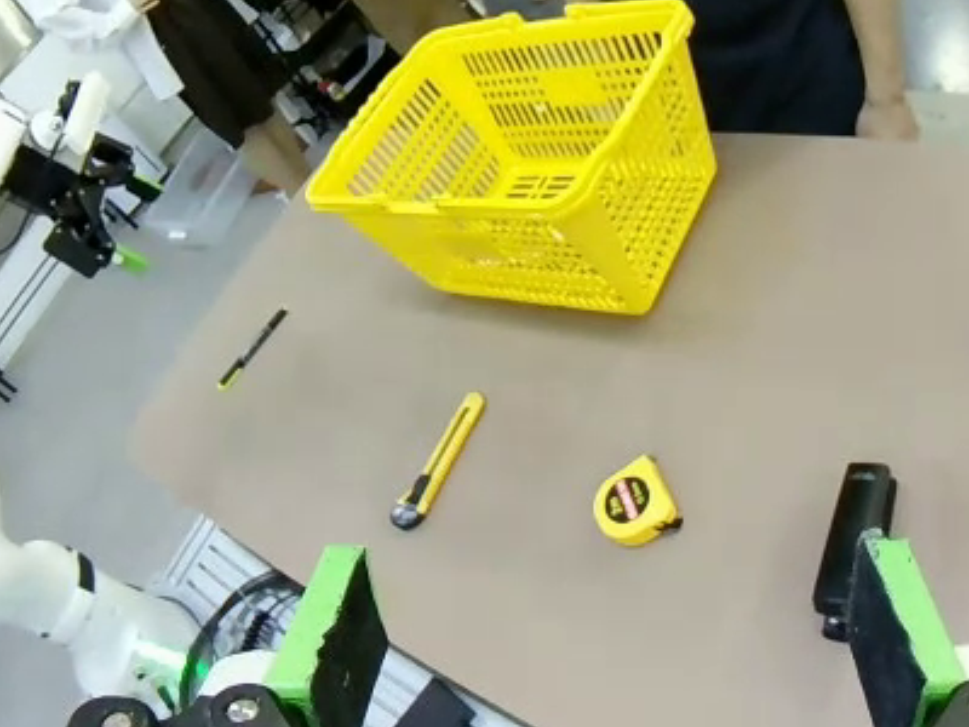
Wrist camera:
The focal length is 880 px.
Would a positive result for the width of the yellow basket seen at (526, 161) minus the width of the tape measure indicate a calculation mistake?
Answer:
no
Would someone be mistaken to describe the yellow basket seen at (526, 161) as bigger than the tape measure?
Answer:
no
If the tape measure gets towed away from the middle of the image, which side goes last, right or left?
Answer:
left
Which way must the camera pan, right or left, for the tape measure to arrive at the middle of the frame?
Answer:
right
